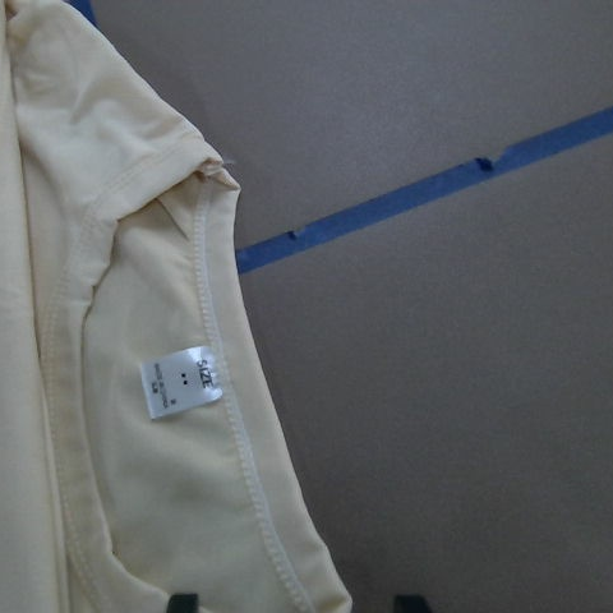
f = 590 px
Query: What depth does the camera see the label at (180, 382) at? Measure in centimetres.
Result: 20.4
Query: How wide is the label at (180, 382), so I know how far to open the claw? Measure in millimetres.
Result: 26
